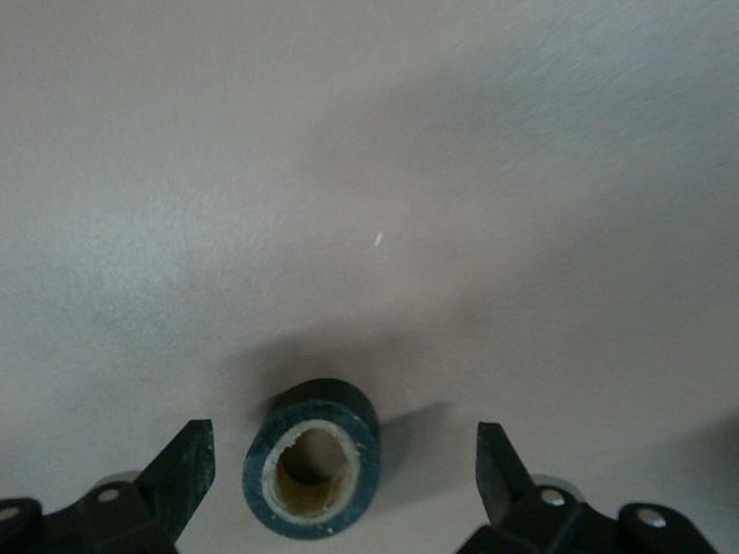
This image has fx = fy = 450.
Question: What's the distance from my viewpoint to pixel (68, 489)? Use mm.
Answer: 176 millimeters.

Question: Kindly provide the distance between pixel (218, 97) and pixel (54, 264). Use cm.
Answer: 8.3 centimeters.

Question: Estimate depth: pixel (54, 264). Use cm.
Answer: 15.6 centimeters.

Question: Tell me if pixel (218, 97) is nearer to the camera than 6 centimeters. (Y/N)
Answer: N.

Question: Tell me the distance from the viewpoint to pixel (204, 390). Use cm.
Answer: 16.6 centimeters.

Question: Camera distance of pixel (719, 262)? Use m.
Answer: 0.152 meters.

